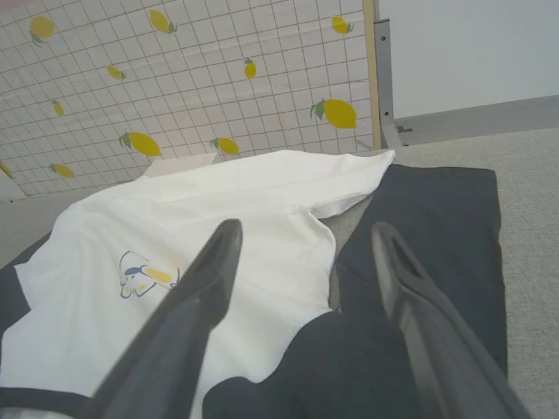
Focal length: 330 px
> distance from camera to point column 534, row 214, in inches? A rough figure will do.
About 10 inches.
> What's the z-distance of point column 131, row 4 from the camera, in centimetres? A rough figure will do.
About 72 centimetres.
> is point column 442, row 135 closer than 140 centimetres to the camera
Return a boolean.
True
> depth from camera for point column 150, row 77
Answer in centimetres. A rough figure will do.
About 83 centimetres.
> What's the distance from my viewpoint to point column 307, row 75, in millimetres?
About 759 millimetres.
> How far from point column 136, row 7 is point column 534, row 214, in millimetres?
About 837 millimetres.
